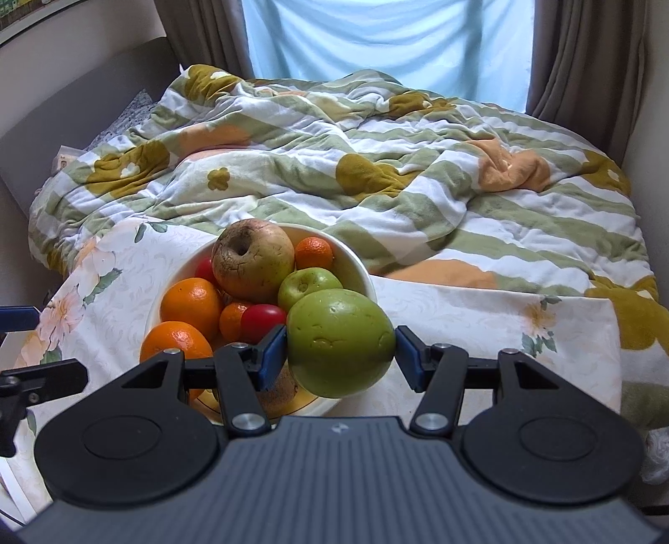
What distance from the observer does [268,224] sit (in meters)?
0.253

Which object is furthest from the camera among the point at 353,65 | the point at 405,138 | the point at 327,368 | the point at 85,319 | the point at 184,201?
the point at 353,65

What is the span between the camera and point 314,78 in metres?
1.349

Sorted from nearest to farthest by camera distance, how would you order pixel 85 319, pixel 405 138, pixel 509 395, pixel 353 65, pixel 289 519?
pixel 289 519 < pixel 509 395 < pixel 85 319 < pixel 405 138 < pixel 353 65

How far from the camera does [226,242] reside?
0.247 metres

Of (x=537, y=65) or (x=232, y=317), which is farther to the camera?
(x=537, y=65)

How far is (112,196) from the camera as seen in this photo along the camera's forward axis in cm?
78.3

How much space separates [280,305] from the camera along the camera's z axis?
227 millimetres

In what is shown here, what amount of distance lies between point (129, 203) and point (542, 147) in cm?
123.6

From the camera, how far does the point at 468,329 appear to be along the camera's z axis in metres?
0.243

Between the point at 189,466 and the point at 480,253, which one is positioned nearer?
the point at 189,466

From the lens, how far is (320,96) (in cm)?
91.3

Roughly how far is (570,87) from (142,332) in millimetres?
1361

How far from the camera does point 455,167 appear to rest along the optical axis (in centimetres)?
60.6

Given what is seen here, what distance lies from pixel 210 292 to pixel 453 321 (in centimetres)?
20.6

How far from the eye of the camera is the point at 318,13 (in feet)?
3.580

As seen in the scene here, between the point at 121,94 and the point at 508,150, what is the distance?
1569 millimetres

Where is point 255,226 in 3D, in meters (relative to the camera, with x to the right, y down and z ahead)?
(-0.068, -0.025, 0.248)

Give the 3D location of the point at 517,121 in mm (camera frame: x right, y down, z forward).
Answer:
(599, -453, 845)

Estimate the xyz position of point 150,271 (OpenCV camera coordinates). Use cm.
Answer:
(-22.4, 1.7, 32.4)

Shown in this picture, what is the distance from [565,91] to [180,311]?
1305 mm

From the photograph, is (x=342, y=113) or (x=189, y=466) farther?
(x=342, y=113)

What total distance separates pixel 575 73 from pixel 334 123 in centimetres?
91.1
